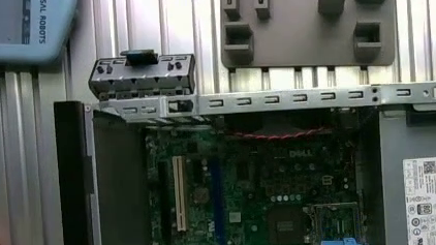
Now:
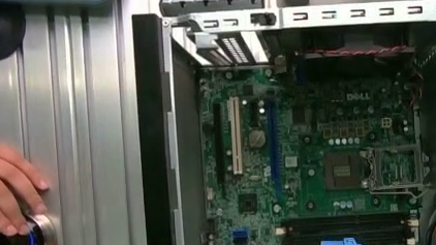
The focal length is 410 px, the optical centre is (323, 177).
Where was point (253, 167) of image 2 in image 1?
[198, 223]
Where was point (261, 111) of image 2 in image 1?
[205, 168]
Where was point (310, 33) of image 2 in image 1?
[229, 116]
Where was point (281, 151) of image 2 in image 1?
[225, 207]
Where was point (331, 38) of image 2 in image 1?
[249, 121]
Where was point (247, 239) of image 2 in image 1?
out of view
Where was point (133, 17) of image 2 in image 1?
[55, 104]
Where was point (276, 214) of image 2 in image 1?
out of view
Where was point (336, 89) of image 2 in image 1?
[279, 146]
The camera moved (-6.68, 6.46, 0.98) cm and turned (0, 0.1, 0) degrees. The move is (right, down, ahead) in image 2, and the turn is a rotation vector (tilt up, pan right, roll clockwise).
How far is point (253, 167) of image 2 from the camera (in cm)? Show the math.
In image 1: (198, 223)
Lens distortion: small
Without the rotation = (198, 223) rotated by (0, -0.1, 0) degrees = (197, 223)
Parallax in x = 197 - 253 = -56 px
Pixels from centre = 197 - 323 = -126 px
Depth = (focal length * move right - pixels from centre * move ahead) / parallax = (410 * (-6.68) - (-126) * 0.98) / (-56) = (-2738.8 - (-123.48)) / (-56) = -2615.32 / (-56) = 46.7 cm
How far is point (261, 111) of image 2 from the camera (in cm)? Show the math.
In image 1: (205, 168)
Lens distortion: small
Without the rotation = (205, 168) rotated by (0, -0.1, 0) degrees = (204, 168)
Parallax in x = 204 - 261 = -57 px
Pixels from centre = 204 - 323 = -119 px
Depth = (focal length * move right - pixels from centre * move ahead) / parallax = (410 * (-6.68) - (-119) * 0.98) / (-57) = (-2738.8 - (-116.62)) / (-57) = -2622.18 / (-57) = 46.0 cm
